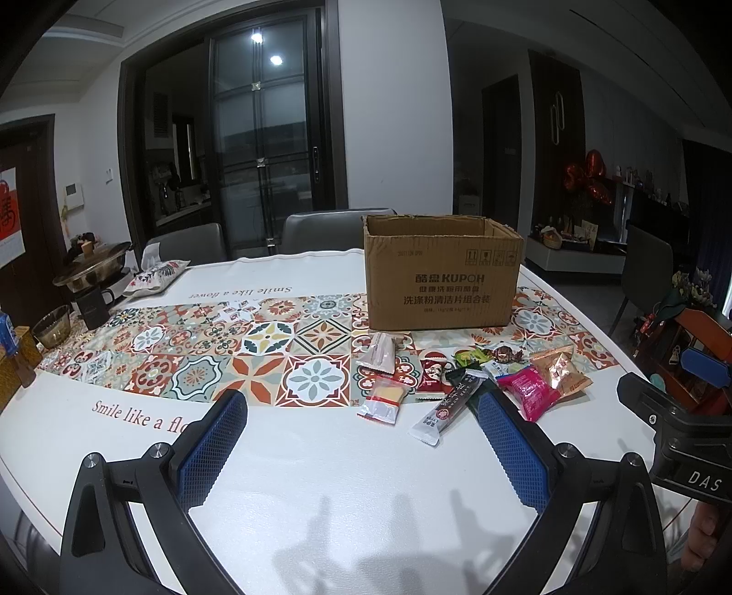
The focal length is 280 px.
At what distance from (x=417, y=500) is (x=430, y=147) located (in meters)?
1.55

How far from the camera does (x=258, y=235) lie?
1.64 metres

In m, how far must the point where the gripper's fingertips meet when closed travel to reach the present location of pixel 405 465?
0.15

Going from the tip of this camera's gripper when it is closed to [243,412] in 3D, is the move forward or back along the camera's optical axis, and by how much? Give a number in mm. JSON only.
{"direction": "back", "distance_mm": 29}

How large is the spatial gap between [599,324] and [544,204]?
1223 millimetres

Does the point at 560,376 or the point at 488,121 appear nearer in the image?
the point at 560,376

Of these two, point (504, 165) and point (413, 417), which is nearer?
point (413, 417)

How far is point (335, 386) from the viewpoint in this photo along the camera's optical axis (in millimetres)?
330

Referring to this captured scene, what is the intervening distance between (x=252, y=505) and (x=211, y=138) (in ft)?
5.98

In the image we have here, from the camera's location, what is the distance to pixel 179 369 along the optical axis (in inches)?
14.13

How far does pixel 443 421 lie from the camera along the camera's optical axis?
0.841 feet

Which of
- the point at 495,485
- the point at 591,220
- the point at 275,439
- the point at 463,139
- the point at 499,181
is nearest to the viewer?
the point at 495,485

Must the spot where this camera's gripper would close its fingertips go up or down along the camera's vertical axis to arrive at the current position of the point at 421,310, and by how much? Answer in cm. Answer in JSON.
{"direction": "up", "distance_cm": 3.5}

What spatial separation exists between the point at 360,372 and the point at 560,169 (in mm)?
2763

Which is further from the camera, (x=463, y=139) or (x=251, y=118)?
(x=463, y=139)

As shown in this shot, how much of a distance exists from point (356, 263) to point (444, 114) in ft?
3.78

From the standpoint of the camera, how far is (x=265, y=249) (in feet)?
5.51

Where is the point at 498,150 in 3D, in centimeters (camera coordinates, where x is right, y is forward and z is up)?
(159.0, 261.1, 186.6)

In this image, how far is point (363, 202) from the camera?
4.772 feet

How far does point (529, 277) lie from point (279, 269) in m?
0.63

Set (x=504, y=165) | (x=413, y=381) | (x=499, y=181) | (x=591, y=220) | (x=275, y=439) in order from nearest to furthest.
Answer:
(x=275, y=439)
(x=413, y=381)
(x=591, y=220)
(x=504, y=165)
(x=499, y=181)

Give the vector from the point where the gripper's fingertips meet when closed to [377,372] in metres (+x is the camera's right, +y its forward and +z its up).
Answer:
(0.019, 0.220, -0.043)

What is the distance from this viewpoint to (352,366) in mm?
363

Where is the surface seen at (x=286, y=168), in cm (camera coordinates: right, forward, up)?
(-44.0, 143.5, 82.1)

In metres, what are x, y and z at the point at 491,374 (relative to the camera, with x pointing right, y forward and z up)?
(0.161, 0.320, -0.079)

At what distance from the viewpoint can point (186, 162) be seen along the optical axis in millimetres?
2825

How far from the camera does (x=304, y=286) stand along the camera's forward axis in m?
0.59
